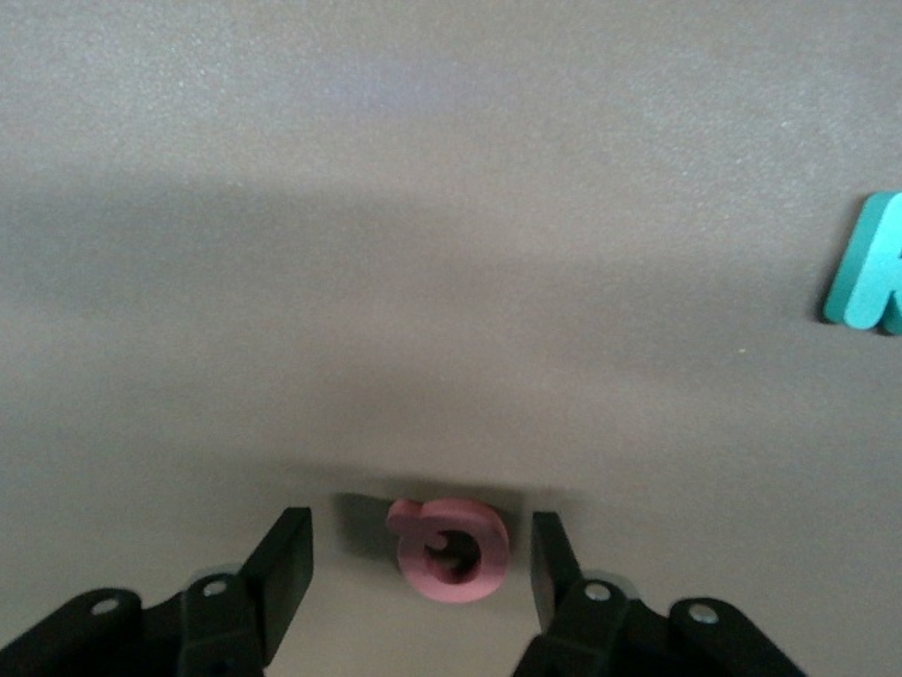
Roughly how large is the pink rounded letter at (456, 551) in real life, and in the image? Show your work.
True size ≈ 3.2 cm
Edge pixels: (398, 551), (508, 551)
Size in the image = 508 - 398 = 110 px
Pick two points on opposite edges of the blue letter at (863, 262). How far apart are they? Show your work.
True size ≈ 2.9 cm
Edge pixels: (863, 209), (863, 327)
Size in the image = 327 - 209 = 118 px
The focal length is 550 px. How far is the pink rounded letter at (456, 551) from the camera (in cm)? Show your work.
Depth = focal length × true size / size in the image = 550 × 3.2 / 110 = 16.0 cm
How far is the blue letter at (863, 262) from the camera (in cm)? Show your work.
Depth = focal length × true size / size in the image = 550 × 2.9 / 118 = 13.5 cm
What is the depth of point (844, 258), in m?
0.137
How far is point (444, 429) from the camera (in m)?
0.156
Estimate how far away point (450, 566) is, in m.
0.167
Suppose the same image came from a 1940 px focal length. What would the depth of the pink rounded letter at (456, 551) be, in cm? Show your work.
Depth = focal length × true size / size in the image = 1940 × 3.2 / 110 = 56.4 cm
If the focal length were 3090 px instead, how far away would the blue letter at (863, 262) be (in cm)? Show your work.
Depth = focal length × true size / size in the image = 3090 × 2.9 / 118 = 75.9 cm
